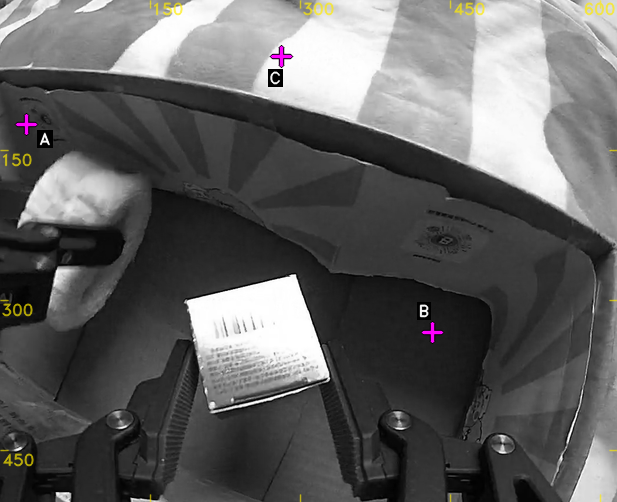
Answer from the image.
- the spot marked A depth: 6.4 inches
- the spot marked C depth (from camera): 8.6 inches
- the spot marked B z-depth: 7.0 inches
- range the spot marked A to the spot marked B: 10.5 inches
